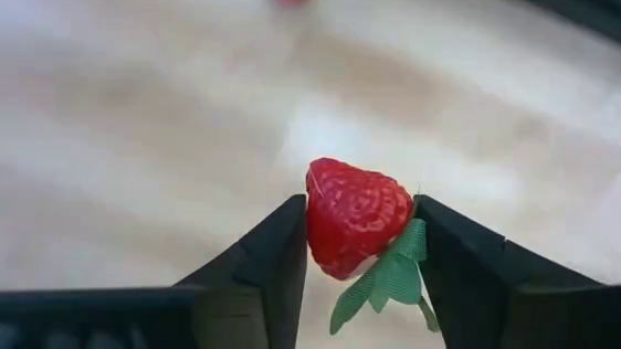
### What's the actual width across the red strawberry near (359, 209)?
2.4 cm

